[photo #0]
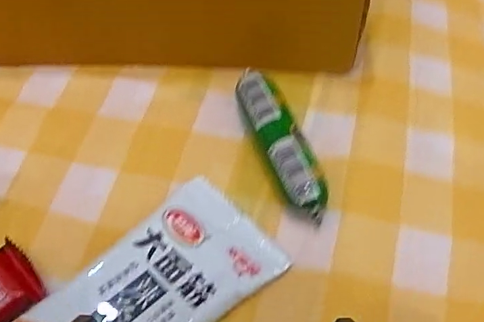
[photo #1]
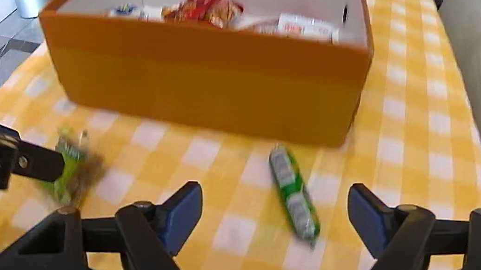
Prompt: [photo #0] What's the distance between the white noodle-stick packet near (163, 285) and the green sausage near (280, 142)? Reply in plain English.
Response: I'd say 8.5 cm.

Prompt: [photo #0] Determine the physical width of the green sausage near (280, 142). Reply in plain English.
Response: 2.2 cm or so.

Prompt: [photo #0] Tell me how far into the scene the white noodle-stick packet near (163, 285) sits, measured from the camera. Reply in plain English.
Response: I'd say 21.4 cm.

